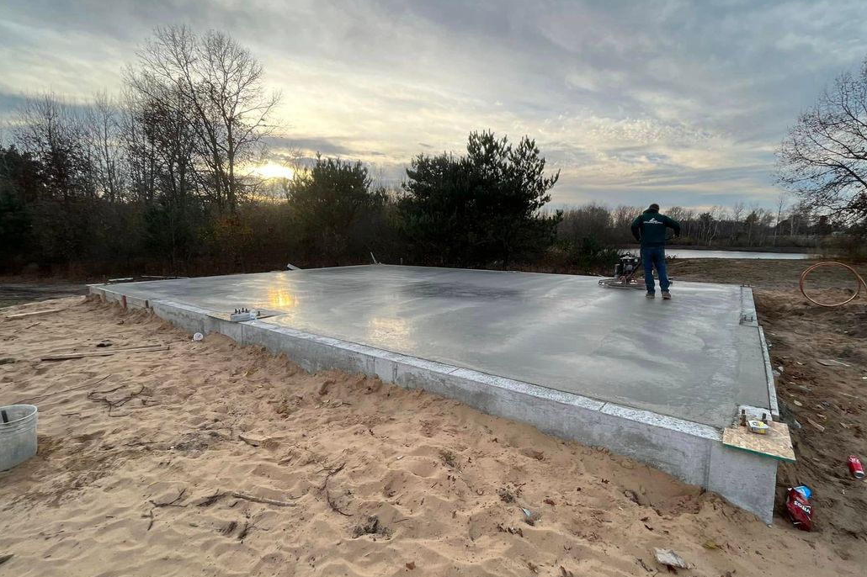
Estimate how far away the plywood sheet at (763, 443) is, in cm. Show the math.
Endpoints: (722, 435), (795, 454)
Real size ≈ 38.3 cm
Size in the image = √((795 − 722)² + (454 − 435)²) = 75 px
Focal length ≈ 410 px
Distance from the camera = focal length × real size ÷ size in the image = 410 × 38.3 ÷ 75 = 209.4 cm
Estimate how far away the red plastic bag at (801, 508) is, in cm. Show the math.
Endpoints: (800, 485), (804, 530)
Real size ≈ 24.2 cm
Size in the image = √((804 − 800)² + (530 − 485)²) = 45 px
Distance from the camera = focal length × real size ÷ size in the image = 410 × 24.2 ÷ 45 = 220.5 cm
